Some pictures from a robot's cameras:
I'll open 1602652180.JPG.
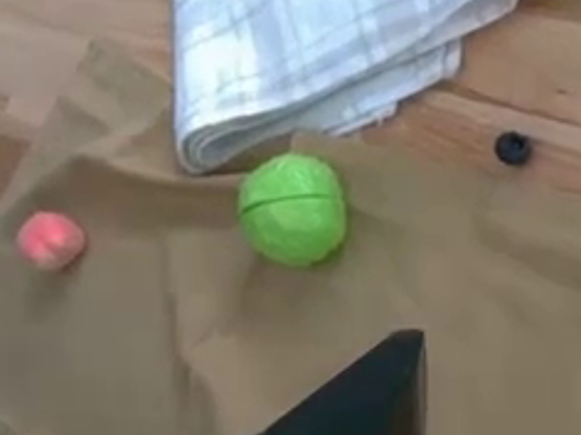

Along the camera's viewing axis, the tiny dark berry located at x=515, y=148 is 34.0 cm out.
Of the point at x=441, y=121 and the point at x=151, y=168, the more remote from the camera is the point at x=151, y=168.
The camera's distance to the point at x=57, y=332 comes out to 49.9 cm.
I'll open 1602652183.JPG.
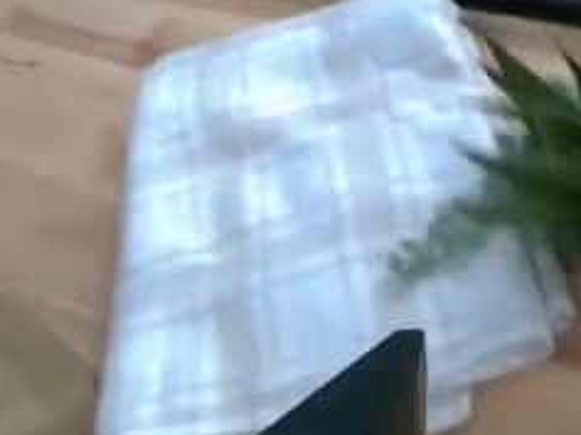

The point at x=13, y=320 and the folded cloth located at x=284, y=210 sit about 16.2 cm from each other.
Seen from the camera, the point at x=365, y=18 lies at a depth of 43.7 cm.
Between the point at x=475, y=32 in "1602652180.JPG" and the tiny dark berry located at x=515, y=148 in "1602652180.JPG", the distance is 6.8 cm.
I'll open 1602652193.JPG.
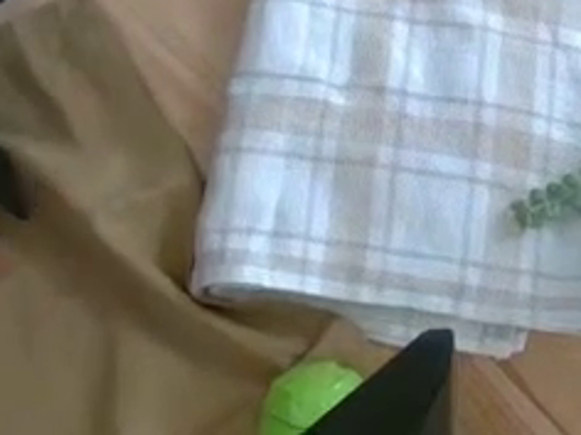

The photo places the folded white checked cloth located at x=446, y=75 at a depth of 38.4 cm.
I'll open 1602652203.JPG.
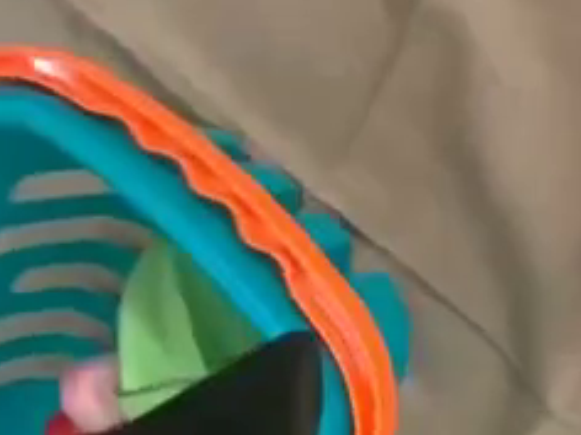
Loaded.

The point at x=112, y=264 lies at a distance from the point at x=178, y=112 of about 7.2 cm.
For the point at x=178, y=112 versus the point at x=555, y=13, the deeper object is the point at x=178, y=112.
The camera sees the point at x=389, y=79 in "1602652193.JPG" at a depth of 38.8 cm.
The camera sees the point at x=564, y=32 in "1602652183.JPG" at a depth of 41.3 cm.
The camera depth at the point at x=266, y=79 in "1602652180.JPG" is 41.9 cm.
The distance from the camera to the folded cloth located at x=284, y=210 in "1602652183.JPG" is 39.6 cm.
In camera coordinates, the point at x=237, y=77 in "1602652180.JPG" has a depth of 43.1 cm.
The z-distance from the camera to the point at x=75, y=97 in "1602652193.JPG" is 41.3 cm.
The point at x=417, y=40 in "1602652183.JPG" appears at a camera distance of 41.6 cm.
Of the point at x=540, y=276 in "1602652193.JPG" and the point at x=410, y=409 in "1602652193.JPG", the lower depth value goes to the point at x=410, y=409 in "1602652193.JPG".
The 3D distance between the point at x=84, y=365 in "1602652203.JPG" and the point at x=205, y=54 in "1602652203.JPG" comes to 14.2 cm.
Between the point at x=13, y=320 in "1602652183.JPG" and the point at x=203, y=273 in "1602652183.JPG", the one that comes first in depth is the point at x=203, y=273 in "1602652183.JPG".
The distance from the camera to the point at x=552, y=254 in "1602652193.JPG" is 36.8 cm.
